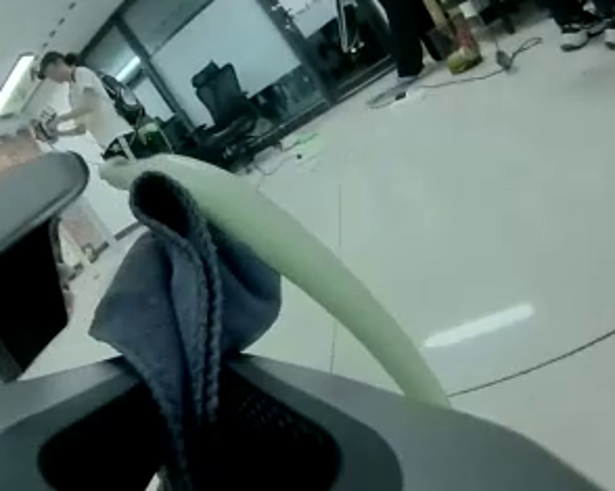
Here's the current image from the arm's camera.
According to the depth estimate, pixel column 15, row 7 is 1.63 m from the camera.
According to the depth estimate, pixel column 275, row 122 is 3.53 m from the camera.
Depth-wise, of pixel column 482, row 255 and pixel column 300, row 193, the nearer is pixel column 482, row 255.
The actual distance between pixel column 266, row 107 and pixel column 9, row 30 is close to 3.06 m.
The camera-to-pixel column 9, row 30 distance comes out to 1.79 m.
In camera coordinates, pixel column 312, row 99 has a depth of 3.35 m.
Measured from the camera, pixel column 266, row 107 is 3.44 m away.
